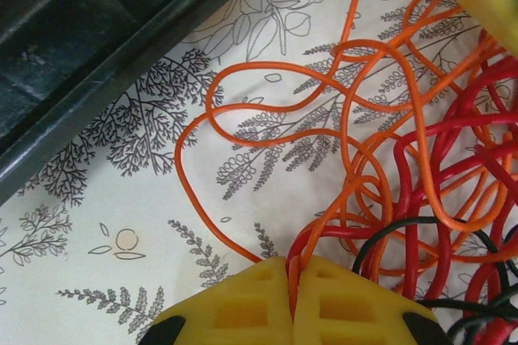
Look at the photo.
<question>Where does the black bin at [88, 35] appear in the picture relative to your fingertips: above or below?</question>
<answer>Above.</answer>
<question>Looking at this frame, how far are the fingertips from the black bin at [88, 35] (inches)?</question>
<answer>Roughly 3.2 inches.</answer>
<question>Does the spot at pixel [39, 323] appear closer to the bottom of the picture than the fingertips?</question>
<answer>Yes.</answer>
